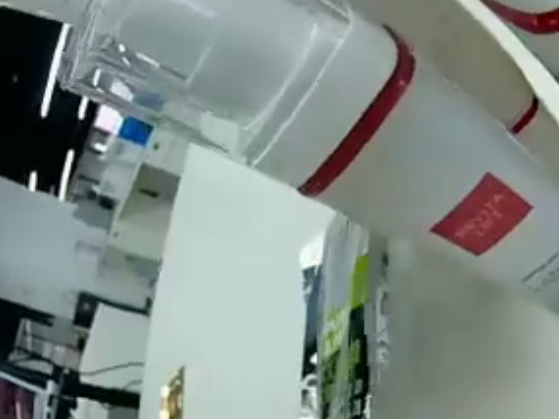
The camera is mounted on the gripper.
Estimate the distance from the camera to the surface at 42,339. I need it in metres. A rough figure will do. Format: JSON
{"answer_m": 4.23}
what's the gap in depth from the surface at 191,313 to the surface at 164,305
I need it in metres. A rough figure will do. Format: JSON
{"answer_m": 0.13}
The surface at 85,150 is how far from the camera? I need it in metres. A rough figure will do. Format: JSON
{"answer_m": 5.00}
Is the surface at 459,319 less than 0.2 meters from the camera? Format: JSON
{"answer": true}
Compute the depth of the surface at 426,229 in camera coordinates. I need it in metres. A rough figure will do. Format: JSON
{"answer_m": 0.07}
